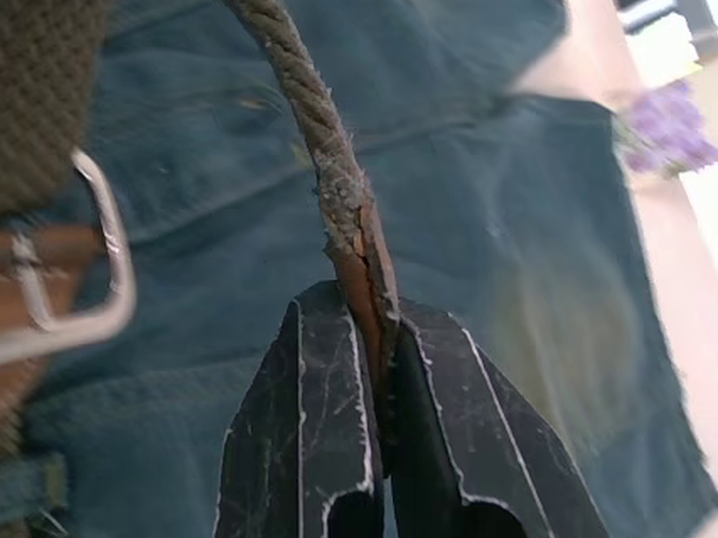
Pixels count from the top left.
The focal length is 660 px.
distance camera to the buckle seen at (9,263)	5.2 inches.
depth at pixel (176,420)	7.9 inches.
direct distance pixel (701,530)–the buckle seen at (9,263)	17.2 inches.
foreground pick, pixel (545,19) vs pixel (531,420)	Pixel (531,420).
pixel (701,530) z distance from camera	16.6 inches.
